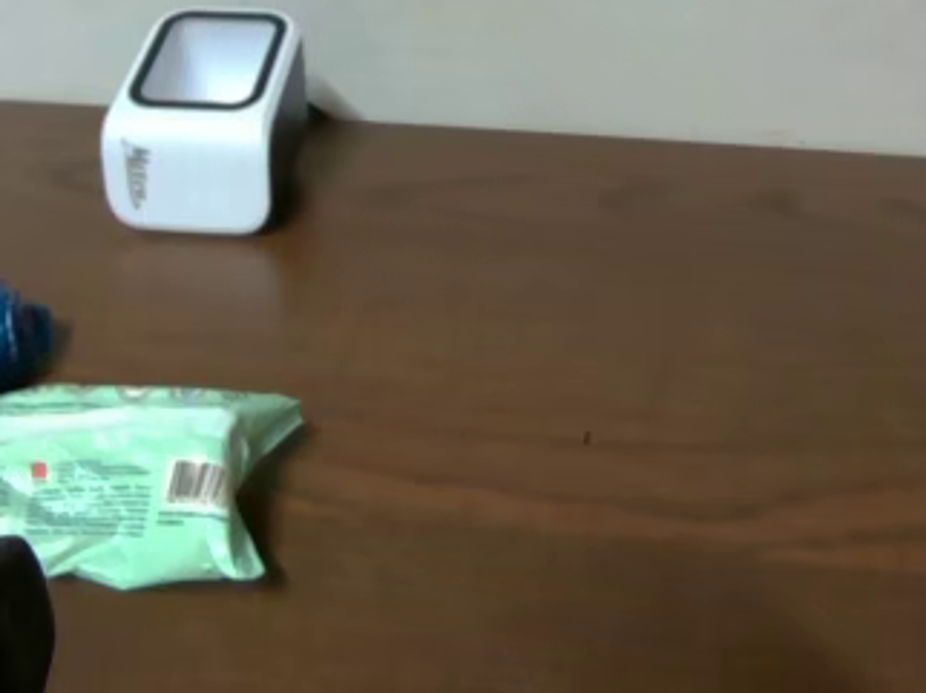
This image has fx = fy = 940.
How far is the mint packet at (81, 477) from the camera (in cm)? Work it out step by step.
True size ≈ 6.6 cm
Edge pixels: (78, 575), (85, 385)
Apparent size = √((85 - 78)² + (575 - 385)²) = 190 px
Depth = focal length × true size / apparent size = 940 × 6.6 / 190 = 32.7 cm
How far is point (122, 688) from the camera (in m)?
0.271
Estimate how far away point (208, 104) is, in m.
0.482
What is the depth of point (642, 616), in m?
0.295
